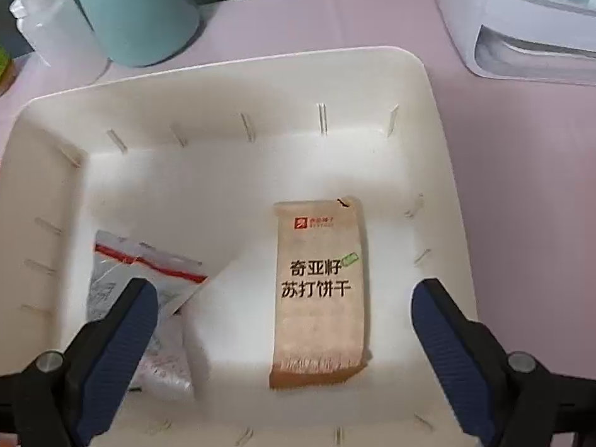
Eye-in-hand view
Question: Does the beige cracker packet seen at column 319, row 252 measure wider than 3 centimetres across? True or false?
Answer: True

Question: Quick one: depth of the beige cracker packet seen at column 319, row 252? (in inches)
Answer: About 10.0 inches

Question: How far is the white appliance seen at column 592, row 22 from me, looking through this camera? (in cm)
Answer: About 20.6 centimetres

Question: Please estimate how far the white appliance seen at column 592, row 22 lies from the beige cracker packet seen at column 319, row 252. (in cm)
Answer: About 27.6 centimetres

